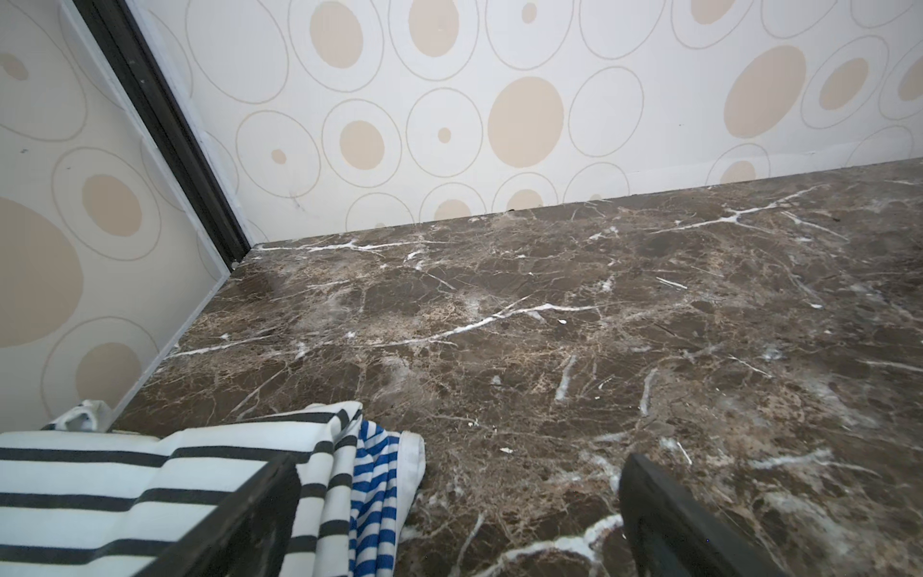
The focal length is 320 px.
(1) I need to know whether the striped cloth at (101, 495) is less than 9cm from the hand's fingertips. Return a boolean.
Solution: false
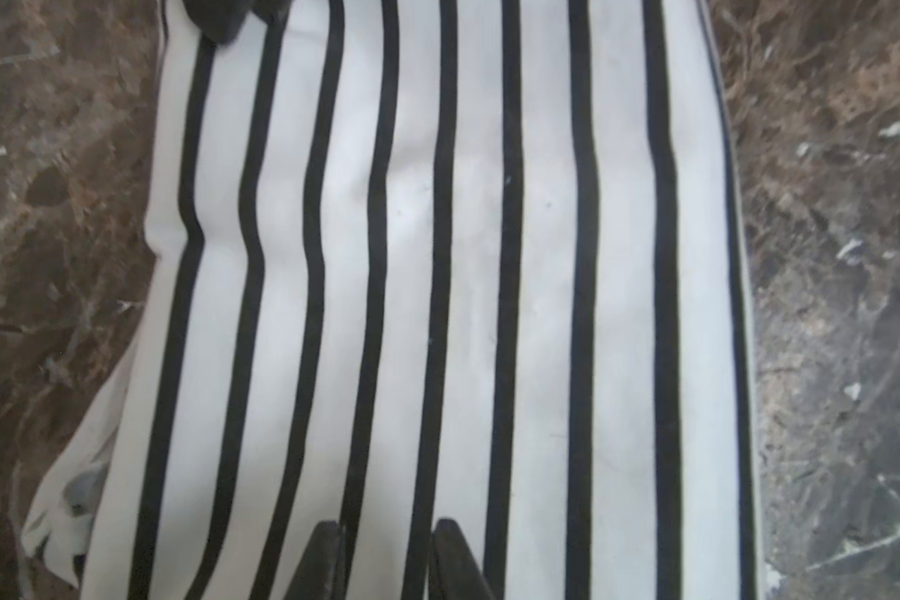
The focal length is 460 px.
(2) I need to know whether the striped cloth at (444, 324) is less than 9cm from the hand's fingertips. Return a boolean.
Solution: true
